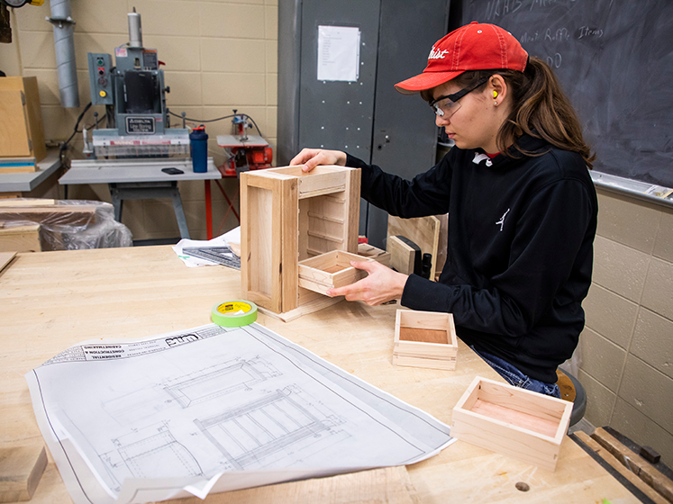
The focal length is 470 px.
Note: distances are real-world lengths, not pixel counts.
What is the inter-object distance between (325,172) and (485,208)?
0.43 m

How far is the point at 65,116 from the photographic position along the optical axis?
3166 millimetres

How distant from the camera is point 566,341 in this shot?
1087 mm

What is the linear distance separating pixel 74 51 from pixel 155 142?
0.87 metres

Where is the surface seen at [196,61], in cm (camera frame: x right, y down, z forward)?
(-98, -133, 330)

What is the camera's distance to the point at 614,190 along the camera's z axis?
1.74 metres

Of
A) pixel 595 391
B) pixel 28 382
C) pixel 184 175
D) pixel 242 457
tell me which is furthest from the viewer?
pixel 184 175

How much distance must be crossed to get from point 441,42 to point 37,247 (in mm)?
1784

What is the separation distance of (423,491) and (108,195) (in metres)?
3.34

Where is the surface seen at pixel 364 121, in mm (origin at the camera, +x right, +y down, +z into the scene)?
(173, -808, 2934)

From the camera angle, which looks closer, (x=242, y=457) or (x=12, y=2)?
(x=242, y=457)

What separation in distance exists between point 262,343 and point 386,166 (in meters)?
2.21

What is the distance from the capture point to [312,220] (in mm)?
1373

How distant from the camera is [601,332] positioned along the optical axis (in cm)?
189

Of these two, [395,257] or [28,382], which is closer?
[28,382]

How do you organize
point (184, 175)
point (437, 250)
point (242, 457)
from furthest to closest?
point (184, 175)
point (437, 250)
point (242, 457)

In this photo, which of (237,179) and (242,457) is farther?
(237,179)

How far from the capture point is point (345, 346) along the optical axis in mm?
1025

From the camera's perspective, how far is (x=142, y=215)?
3.49 meters

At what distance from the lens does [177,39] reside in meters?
3.22

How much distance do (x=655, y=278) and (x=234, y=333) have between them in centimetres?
146

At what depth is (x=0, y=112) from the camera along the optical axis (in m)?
2.48

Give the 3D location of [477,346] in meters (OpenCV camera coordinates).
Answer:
(0.35, 0.23, 1.16)
